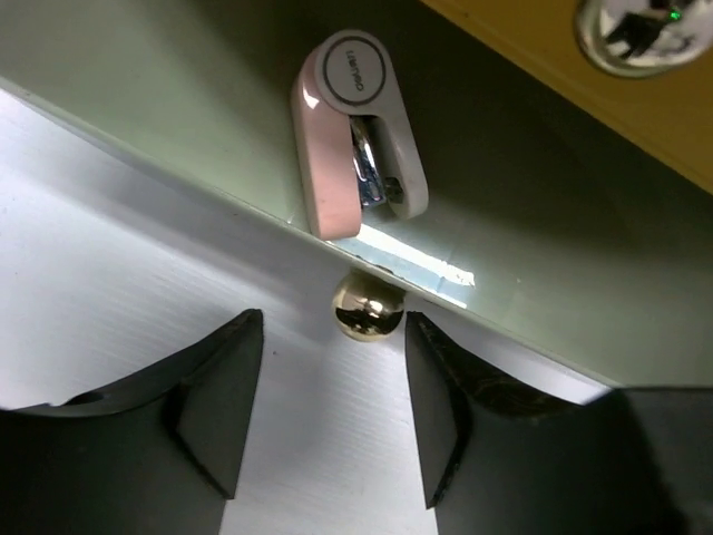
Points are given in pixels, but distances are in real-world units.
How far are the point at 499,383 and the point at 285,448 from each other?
0.136 metres

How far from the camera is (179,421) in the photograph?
0.254 ft

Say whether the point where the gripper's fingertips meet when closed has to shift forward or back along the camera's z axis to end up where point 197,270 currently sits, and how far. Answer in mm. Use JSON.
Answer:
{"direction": "forward", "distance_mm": 35}

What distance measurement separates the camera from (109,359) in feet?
0.586

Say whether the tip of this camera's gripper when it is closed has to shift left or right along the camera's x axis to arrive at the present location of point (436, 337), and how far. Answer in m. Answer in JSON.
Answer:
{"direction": "right", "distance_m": 0.029}

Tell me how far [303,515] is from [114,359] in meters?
0.108

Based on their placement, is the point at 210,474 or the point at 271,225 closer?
the point at 210,474

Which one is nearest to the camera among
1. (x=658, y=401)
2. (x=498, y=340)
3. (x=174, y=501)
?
(x=658, y=401)

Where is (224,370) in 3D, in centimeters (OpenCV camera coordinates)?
(-2.9, 2.3, 10.3)

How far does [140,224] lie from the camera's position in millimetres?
180

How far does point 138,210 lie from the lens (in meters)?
0.179

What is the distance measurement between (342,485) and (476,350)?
89 millimetres

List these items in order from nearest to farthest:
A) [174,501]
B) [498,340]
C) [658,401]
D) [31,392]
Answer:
[658,401] < [174,501] < [31,392] < [498,340]

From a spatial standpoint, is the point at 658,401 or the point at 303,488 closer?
the point at 658,401

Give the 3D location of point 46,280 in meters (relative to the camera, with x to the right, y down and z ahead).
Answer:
(-0.121, 0.003, 0.173)

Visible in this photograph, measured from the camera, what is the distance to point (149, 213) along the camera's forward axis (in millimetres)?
180

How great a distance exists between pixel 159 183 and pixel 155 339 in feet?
0.213

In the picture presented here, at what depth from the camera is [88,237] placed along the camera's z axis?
0.176 m

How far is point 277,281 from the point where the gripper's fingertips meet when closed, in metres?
0.051

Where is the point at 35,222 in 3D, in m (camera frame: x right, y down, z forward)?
(-0.124, -0.020, 0.172)

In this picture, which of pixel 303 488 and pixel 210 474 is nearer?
pixel 210 474

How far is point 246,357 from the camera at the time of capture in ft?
0.410

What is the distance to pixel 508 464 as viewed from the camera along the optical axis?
0.055 meters

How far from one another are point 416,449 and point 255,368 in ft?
0.348

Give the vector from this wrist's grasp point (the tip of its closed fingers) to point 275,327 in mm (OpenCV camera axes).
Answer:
(-26, 7, 42)

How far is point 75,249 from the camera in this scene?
17.5 centimetres

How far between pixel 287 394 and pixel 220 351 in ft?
0.317
